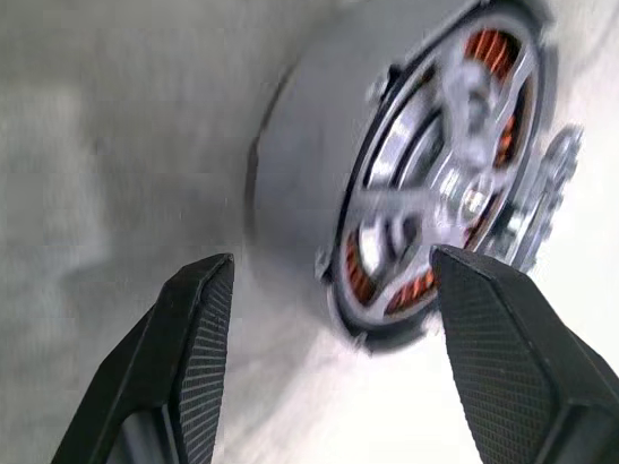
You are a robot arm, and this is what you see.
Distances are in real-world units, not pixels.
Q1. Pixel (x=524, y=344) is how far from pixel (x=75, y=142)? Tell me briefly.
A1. That's roughly 8.0 cm.

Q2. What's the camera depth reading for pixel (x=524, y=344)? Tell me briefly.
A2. 6.5 cm.

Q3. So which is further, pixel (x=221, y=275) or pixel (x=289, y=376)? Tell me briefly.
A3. Looks like pixel (x=289, y=376).

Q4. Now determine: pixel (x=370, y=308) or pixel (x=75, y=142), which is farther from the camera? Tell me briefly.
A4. My answer is pixel (x=370, y=308).

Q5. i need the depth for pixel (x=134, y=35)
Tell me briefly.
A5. Estimated at 7.6 cm.

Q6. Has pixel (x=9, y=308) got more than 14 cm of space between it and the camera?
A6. No.

